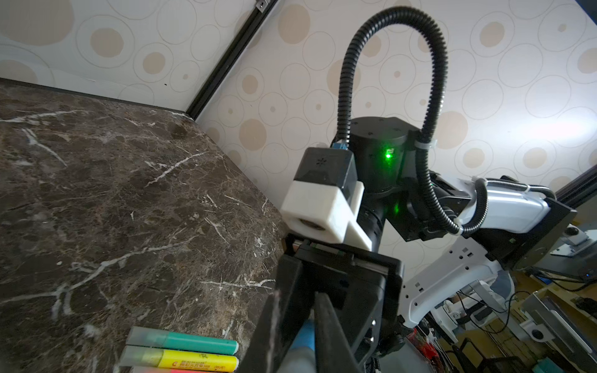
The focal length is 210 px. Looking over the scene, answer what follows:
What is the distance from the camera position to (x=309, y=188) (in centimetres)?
11.5

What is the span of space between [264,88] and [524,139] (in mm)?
803

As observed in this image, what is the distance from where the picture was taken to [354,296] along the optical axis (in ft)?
0.459

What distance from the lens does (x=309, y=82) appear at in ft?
2.246

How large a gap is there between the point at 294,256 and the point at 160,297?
8.49 inches

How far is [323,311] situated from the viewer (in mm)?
73

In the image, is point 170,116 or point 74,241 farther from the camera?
point 170,116

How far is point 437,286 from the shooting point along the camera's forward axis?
0.388 metres

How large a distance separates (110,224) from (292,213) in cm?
30.8

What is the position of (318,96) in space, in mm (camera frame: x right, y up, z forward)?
(76, 278, 688)

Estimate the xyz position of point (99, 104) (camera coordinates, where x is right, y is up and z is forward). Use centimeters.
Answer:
(-40.1, 15.6, 42.6)

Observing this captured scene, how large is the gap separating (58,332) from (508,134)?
3.208ft

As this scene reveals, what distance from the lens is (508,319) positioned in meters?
0.680

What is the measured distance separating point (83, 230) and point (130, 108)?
0.352 m

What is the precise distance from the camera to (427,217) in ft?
0.710

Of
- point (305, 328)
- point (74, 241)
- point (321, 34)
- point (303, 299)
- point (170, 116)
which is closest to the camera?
point (305, 328)

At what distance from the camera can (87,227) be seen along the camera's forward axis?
26.3cm

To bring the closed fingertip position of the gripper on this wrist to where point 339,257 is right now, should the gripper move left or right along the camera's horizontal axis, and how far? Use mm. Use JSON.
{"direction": "right", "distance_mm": 34}

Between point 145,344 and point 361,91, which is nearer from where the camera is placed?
point 145,344

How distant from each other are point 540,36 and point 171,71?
3.296 feet

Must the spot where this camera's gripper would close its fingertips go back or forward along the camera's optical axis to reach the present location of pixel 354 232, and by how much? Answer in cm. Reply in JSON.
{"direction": "forward", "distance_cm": 4.2}

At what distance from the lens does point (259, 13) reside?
649mm

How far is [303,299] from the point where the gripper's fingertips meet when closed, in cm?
6.7

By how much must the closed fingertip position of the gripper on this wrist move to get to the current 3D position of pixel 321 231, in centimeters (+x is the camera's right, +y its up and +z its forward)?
(1.4, 2.7, 1.9)

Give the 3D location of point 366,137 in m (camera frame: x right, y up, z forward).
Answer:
(0.059, 0.038, 0.174)

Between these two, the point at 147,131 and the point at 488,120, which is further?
the point at 488,120

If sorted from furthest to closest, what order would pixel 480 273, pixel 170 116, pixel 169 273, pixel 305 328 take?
pixel 170 116 → pixel 480 273 → pixel 169 273 → pixel 305 328
